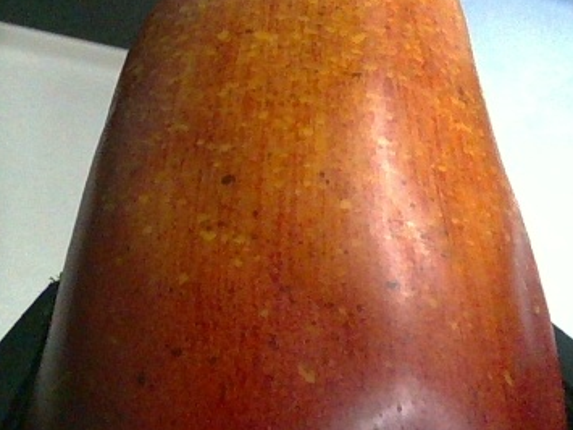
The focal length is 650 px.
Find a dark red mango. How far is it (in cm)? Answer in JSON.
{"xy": [302, 278], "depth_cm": 6.0}
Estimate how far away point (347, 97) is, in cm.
6.8
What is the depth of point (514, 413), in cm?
6.4
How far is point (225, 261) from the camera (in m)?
0.061
